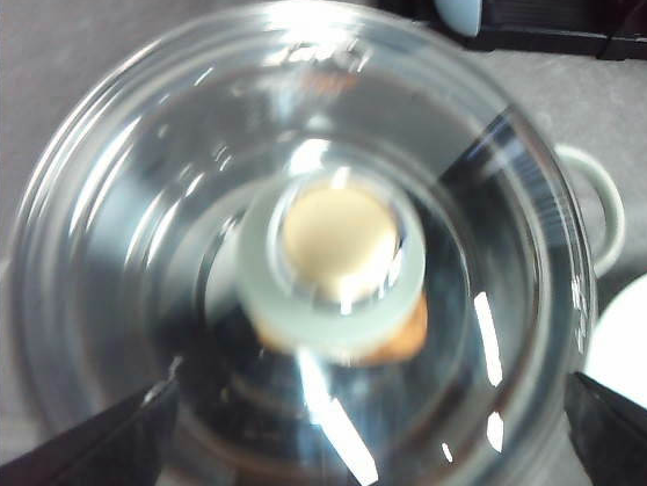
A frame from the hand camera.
Estimate depth: the lid knob. In centimetres, please.
=> That's 17.1 centimeters.
I'm curious how wide the lid knob is. In centimetres, please.
=> Around 3.9 centimeters, I'd say.
